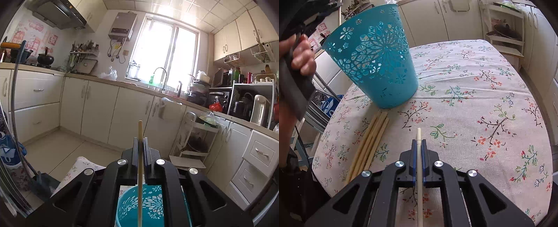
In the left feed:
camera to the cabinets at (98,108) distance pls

113.4cm

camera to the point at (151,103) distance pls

110.6cm

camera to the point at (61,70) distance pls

111.1cm

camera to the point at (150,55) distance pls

159.2cm

